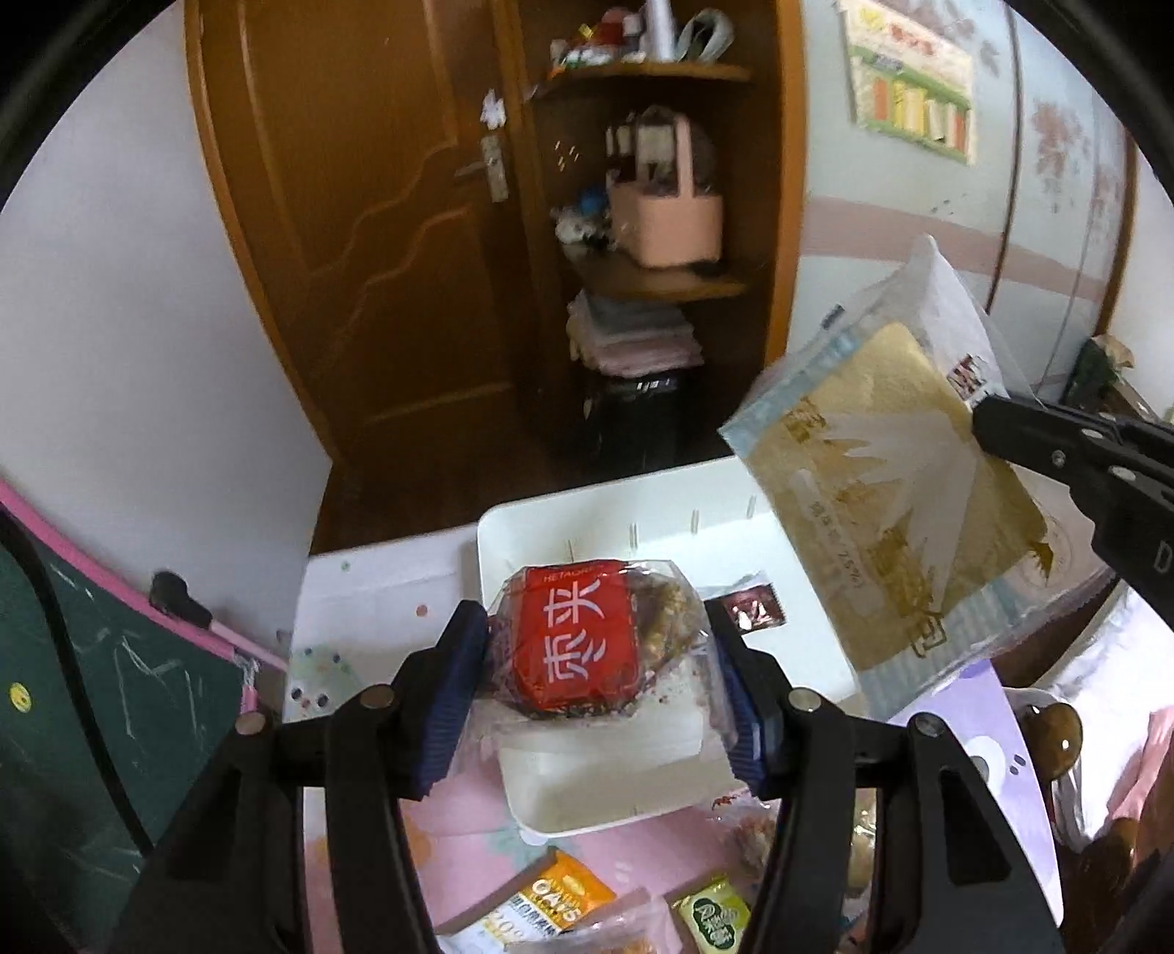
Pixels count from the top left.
Operator: Exceeds 1 cm in width: the red label at pixel (577,654)?
Robot: yep
Operator: Say the depth of the white tray at pixel (706,518). In centimeters, please.
Robot: 41.4
